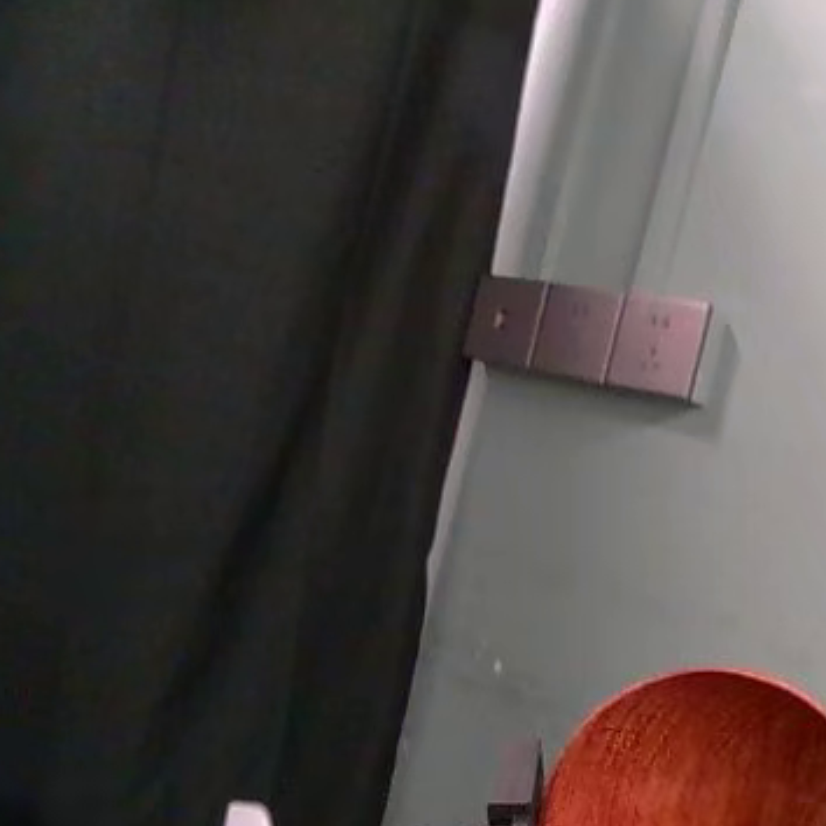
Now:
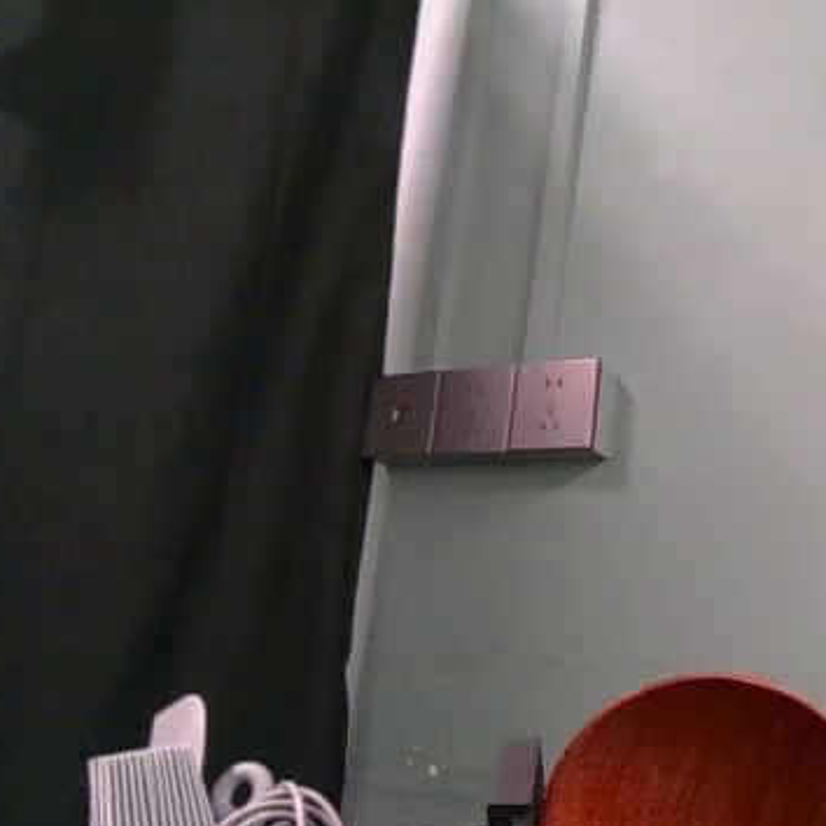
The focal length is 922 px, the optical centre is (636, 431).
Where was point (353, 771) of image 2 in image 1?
[426, 649]
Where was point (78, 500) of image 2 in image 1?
[191, 384]
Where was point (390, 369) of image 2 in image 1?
[498, 270]
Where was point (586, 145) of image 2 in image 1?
[733, 51]
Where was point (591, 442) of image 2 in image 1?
[689, 389]
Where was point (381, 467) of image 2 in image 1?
[479, 365]
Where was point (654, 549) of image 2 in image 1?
[735, 509]
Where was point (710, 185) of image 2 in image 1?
out of view
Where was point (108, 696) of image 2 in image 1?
[212, 564]
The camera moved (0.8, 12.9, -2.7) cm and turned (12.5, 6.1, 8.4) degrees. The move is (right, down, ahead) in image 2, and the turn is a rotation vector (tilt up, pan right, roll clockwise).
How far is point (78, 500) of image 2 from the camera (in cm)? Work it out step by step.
In image 1: (191, 384)
Lens distortion: small
Corrected for the turn = (191, 384) rotated by (-12.5, -6.1, -8.4) degrees = (65, 669)
Parallax in y = 669 - 500 = 169 px
Pixels from centre = 669 - 431 = 238 px
Depth = (focal length · move down - pixels from centre · move ahead) / parallax = (922 · 12.9 - 238 · (-2.7)) / 169 = (11893.8 - (-642.6)) / 169 = 12536.4 / 169 = 74.2 cm
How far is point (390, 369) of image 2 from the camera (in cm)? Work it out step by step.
In image 1: (498, 270)
Lens distortion: small
Corrected for the turn = (498, 270) rotated by (-12.5, -6.1, -8.4) degrees = (390, 500)
Parallax in y = 500 - 369 = 131 px
Pixels from centre = 500 - 431 = 69 px
Depth = (focal length · move down - pixels from centre · move ahead) / parallax = (922 · 12.9 - 69 · (-2.7)) / 131 = (11893.8 - (-186.3)) / 131 = 12080.1 / 131 = 92.2 cm
